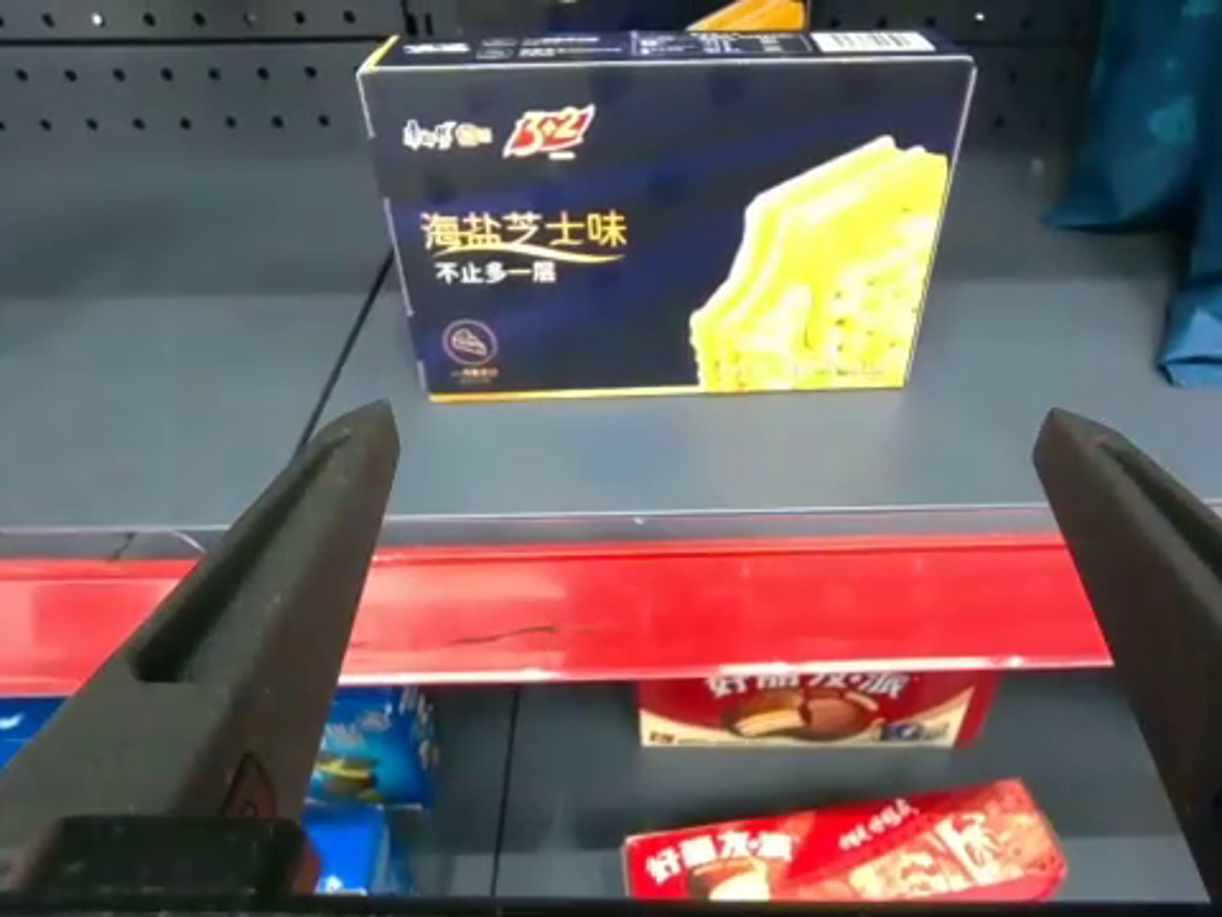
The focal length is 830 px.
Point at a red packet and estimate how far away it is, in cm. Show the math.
Pixel: (958, 844)
Endpoints: (627, 840), (1055, 840)
Span in the image = 1055 - 627 = 428 px
True span ≈ 23.7 cm
Depth = focal length × true span / span in the image = 830 × 23.7 / 428 = 46.0 cm
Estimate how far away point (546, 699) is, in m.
0.643
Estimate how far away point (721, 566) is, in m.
0.224
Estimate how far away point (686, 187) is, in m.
0.229
